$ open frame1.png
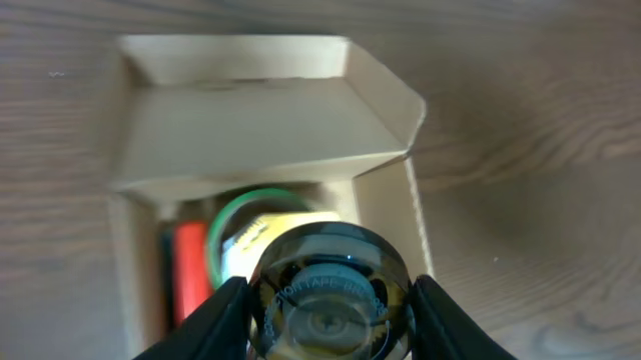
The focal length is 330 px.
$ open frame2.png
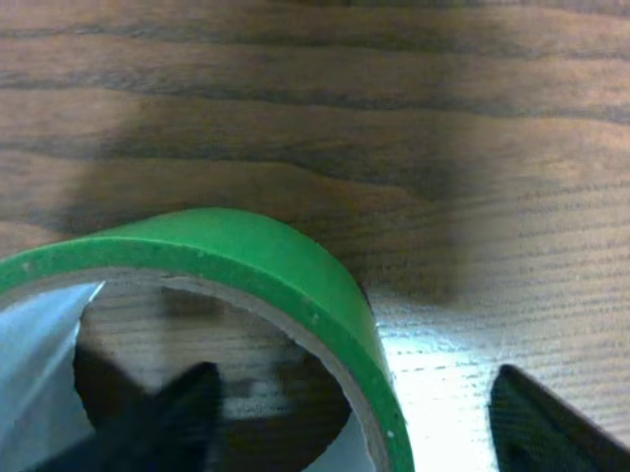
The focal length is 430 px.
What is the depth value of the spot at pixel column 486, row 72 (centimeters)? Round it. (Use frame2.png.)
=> Around 12 centimetres.
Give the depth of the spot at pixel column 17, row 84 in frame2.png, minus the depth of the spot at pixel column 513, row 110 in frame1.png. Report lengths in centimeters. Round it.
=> -36 centimetres.
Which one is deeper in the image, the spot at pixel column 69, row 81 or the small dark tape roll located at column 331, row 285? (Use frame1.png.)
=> The spot at pixel column 69, row 81.
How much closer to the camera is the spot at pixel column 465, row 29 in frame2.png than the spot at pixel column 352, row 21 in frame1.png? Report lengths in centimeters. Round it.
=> 29 centimetres.
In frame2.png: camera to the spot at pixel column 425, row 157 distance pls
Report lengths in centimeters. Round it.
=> Around 12 centimetres.
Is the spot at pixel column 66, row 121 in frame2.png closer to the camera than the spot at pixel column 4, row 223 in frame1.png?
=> Yep.
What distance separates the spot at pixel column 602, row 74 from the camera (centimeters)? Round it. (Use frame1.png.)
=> Around 58 centimetres.
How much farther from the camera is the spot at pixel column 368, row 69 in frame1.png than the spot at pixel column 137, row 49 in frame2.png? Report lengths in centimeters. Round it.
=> 20 centimetres.
